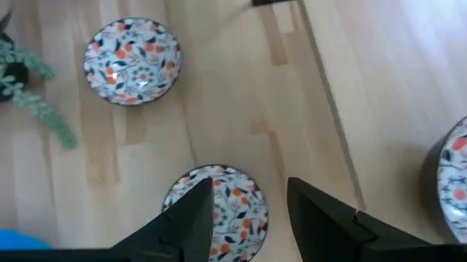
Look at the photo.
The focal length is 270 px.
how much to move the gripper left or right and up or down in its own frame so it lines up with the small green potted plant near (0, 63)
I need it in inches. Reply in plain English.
In the end effector's frame, pointing the fingers straight at the small green potted plant near (0, 63) calls for a shift of 11.0 inches left and 1.6 inches up.
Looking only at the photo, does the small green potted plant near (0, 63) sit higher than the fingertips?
Yes.
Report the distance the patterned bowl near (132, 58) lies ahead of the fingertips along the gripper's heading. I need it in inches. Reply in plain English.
The approach depth from the fingertips to the patterned bowl near (132, 58) is about 11.6 inches.
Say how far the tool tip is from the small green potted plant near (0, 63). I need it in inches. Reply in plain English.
Right now, the small green potted plant near (0, 63) is 14.2 inches from the gripper tips.
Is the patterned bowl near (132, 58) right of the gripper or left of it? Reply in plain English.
The side of the gripper that the patterned bowl near (132, 58) is on is the left.
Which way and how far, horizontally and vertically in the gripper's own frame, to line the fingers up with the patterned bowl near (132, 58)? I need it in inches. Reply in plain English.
The sideways and vertical offset from the gripper's axis to the patterned bowl near (132, 58) is 5.9 inches left and 1.7 inches up.
